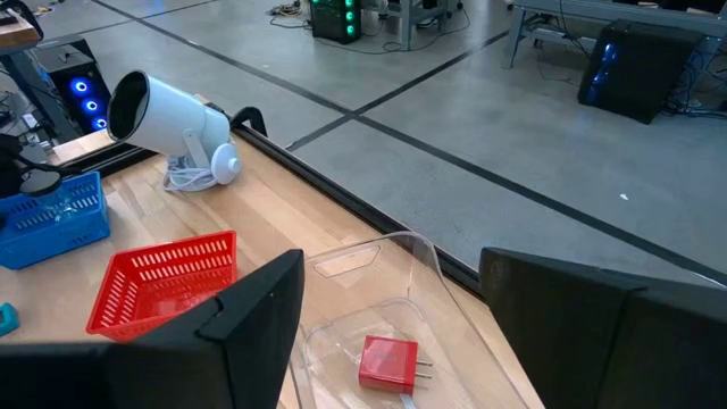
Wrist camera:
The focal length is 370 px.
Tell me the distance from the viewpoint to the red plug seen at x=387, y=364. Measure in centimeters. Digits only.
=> 37.0
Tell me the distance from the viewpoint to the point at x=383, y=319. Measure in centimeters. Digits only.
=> 43.8
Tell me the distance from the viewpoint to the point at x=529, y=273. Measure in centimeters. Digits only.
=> 8.2
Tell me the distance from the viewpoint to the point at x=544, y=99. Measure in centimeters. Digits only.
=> 262.5
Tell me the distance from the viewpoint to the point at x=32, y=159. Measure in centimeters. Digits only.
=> 61.7
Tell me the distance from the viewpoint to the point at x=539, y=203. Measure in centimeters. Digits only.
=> 183.0
